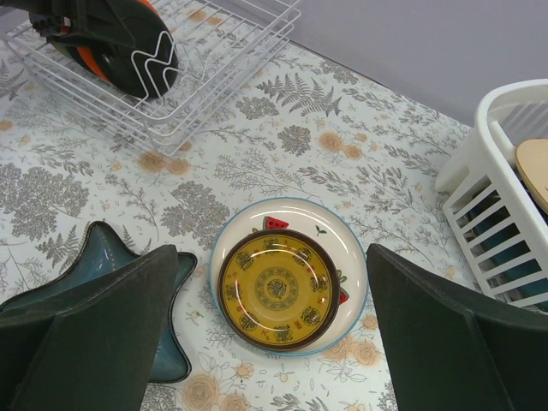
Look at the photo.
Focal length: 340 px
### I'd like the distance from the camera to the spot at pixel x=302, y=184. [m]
0.520 metres

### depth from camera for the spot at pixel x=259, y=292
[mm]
419 millimetres

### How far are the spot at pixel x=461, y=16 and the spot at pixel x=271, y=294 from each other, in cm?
50.8 centimetres

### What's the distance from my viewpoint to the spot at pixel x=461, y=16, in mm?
514 millimetres

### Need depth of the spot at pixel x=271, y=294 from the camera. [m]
0.419 metres

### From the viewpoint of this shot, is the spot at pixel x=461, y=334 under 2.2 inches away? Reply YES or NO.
NO

